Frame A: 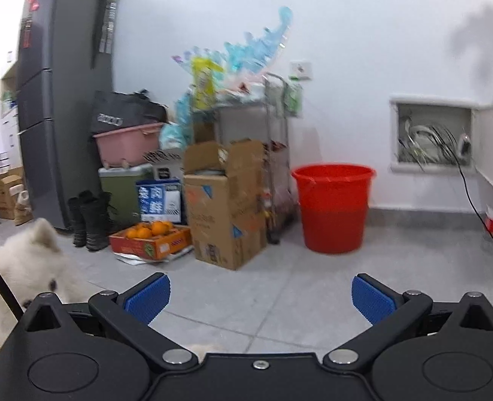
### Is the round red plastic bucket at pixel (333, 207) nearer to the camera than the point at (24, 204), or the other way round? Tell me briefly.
the round red plastic bucket at pixel (333, 207)

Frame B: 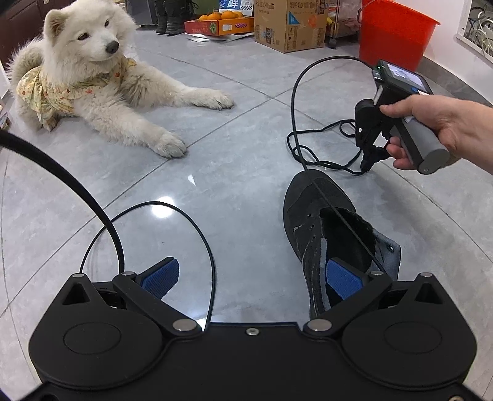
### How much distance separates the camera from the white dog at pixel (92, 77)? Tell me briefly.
Its depth is about 397 mm.

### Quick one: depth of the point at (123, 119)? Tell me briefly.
Approximately 447 mm.

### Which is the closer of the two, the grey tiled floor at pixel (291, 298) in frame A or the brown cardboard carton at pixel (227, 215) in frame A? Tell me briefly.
The grey tiled floor is in front.

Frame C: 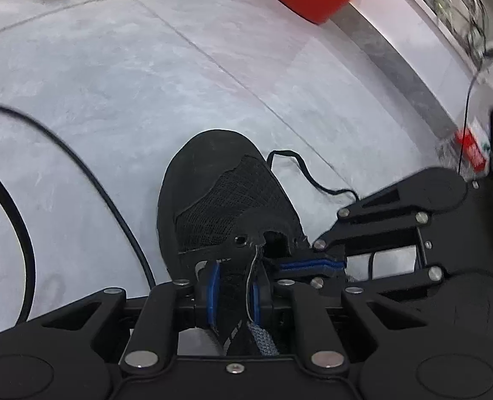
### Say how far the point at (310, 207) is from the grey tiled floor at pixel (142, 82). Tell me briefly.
Approximately 216 mm.

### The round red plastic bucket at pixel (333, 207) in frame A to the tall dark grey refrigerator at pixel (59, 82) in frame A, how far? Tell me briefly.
1548 mm

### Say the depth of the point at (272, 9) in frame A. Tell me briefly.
I'd estimate 1108 mm.

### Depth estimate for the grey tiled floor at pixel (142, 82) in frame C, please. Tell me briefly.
About 279 mm.

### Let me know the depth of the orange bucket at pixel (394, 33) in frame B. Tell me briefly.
The camera is 502 mm from the orange bucket at pixel (394, 33) in frame B.

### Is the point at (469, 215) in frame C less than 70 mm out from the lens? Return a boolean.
false

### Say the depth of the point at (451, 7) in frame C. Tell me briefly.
738 mm, roughly.

